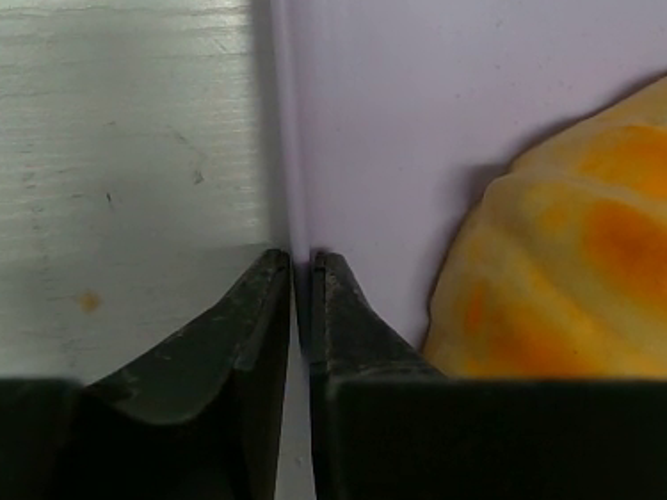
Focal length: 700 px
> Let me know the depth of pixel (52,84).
It's 0.126 meters away.
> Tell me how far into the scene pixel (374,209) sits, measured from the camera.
I'd estimate 0.150 meters.
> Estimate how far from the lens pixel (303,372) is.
0.159 meters, roughly.
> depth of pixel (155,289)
About 0.144 meters.
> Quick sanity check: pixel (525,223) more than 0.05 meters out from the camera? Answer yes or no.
Yes.
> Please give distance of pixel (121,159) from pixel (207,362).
They're about 0.061 meters apart.
